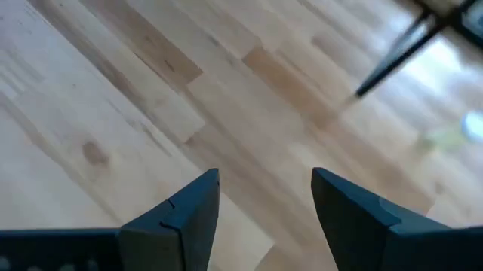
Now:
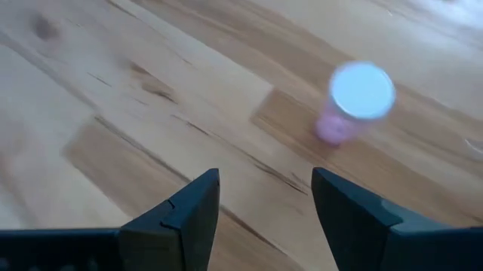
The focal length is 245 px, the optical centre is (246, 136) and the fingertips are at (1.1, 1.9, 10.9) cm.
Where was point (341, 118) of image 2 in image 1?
out of view
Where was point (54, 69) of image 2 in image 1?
[96, 191]
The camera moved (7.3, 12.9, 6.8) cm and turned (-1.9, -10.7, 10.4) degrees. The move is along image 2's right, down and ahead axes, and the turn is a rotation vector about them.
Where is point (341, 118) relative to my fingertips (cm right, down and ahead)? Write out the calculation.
In image 1: out of view, so can't triangulate
Depth ≈ 11.3 cm
Right of the camera = (x − centre x) × depth / focal length = (341 − 246) × 11.3 / 245 = 4.4 cm
Down from the camera = (y − centre y) × depth / focal length = (118 − 136) × 11.3 / 245 = -0.8 cm
Offset = (right, down, depth) − fingertips = (4.4, -0.8, 11.3) − (1.1, 1.9, 10.9) = (3.3, -2.7, 0.4) cm
Between the fingers? no
